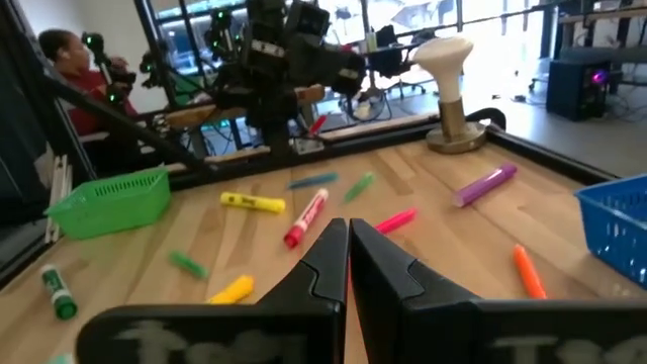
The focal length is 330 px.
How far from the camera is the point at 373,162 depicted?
580 mm

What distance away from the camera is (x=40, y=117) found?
53.8cm

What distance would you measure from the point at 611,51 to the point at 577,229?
132.33 inches

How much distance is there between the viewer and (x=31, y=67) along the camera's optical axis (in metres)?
0.511

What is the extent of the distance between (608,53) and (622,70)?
0.267 meters

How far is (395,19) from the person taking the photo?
3.974 m

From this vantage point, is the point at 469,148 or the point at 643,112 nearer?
the point at 469,148

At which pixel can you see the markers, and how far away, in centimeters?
(396,220), 38.2 centimeters

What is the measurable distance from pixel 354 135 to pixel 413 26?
3923 millimetres

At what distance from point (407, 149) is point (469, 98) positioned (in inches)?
138.68

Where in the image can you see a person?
(77, 61)

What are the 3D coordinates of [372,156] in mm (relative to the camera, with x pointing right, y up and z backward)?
(94, 42, -608)

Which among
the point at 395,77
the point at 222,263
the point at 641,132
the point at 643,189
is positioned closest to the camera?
the point at 643,189

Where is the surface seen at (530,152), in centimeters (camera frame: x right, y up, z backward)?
(30.4, 3.9, -47.5)

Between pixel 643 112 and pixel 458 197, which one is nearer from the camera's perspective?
pixel 458 197

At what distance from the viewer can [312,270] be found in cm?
7.0

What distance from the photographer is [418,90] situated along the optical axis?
165.02 inches

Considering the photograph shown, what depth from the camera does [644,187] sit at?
11.08 inches

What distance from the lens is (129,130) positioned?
22.48 inches
